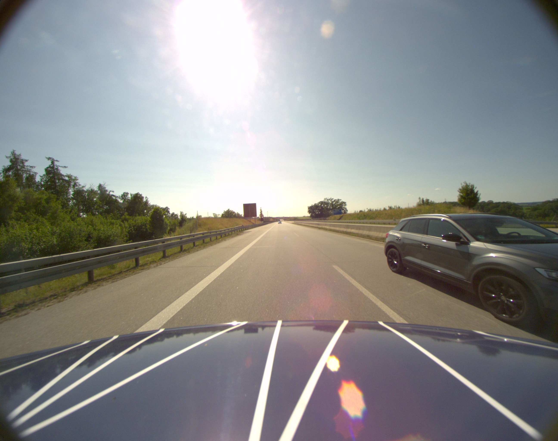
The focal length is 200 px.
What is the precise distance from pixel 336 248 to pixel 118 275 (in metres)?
9.78

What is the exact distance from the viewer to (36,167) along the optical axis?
65.0 metres

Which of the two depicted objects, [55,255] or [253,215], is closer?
[55,255]

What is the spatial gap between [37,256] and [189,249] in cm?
2425

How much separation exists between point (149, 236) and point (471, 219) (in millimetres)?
57096

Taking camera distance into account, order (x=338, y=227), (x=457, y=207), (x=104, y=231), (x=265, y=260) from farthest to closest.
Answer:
(x=104, y=231) → (x=457, y=207) → (x=338, y=227) → (x=265, y=260)

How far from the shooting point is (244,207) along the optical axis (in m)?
78.0

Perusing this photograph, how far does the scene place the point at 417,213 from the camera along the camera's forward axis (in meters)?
36.5

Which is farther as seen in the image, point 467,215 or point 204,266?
point 467,215

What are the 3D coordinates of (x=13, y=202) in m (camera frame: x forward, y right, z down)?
(39.50, -53.71, -4.16)

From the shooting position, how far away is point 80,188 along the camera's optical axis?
259 ft

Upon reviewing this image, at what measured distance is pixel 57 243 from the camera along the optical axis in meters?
24.5

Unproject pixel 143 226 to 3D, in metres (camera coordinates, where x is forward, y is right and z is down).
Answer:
(41.89, -29.18, 0.77)

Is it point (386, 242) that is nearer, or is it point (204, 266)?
point (386, 242)

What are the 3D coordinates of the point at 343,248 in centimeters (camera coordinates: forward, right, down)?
(1091, 351, 146)

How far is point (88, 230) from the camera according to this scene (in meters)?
31.0

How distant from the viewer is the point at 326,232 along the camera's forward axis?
25392 millimetres

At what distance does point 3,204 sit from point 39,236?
3190 centimetres

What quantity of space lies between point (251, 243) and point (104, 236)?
1249 inches

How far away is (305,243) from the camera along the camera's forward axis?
13.6 meters

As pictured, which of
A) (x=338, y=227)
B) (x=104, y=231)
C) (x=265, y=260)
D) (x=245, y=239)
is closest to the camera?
(x=265, y=260)

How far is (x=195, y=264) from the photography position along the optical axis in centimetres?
803

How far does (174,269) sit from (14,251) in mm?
27196
